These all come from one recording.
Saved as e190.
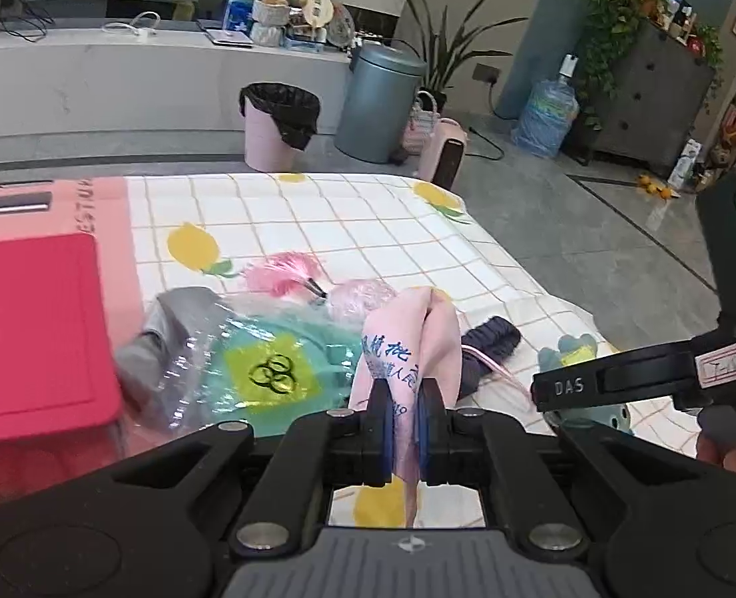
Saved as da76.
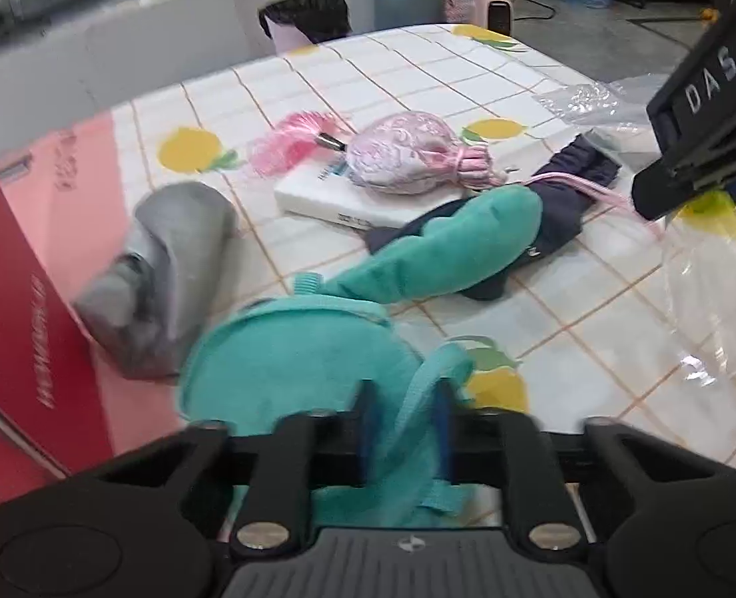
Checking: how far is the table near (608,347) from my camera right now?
~20.4 centimetres.
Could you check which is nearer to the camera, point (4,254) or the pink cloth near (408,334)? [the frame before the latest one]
The pink cloth near (408,334).
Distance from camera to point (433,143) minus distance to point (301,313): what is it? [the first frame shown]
~124.6 centimetres.
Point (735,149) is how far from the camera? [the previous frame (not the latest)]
~379.0 centimetres.
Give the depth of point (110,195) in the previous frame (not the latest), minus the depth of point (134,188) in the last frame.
12.2 centimetres.
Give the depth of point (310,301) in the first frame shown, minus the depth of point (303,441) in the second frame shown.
28.0 centimetres.
